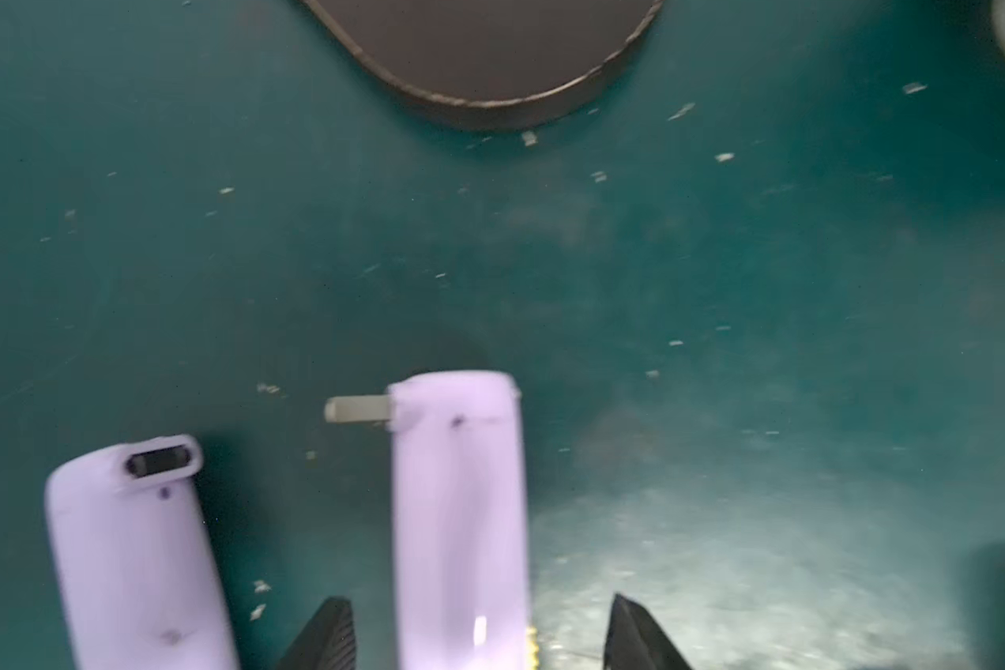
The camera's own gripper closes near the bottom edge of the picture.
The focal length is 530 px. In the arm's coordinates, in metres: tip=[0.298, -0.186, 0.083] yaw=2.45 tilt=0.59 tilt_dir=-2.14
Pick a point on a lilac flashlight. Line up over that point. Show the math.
Lilac flashlight: at (461, 529)
Spot straight below the gripper: (491, 567)
Error right in the picture ≈ -0.008 m
Error up in the picture ≈ 0.009 m
Picture right, in the arm's axes = (cos(yaw), sin(yaw)) = (cos(2.45), sin(2.45)) = (-0.770, 0.638)
Picture up, in the arm's axes = (-sin(yaw), cos(yaw)) = (-0.638, -0.770)
Move = error right × picture right + error up × picture up = -0.008 × (-0.770, 0.638) + 0.009 × (-0.638, -0.770) = (0.000, -0.012) m
Goal = tip + move = (0.298, -0.186) + (0.000, -0.012) = (0.298, -0.198) m
Distance to move = √(0.000² + (-0.012)²) = 0.012 m
Lined up to begin with (within 0.02 m)? 0.012 < 0.02, so yes
